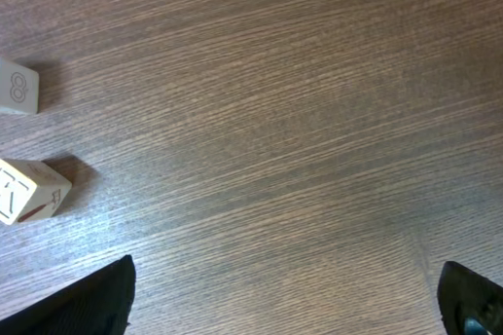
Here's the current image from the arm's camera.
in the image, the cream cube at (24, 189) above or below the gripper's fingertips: above
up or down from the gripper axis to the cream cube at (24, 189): down
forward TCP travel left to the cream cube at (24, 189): 88 mm
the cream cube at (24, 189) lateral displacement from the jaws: left 156 mm
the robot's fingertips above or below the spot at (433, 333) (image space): above
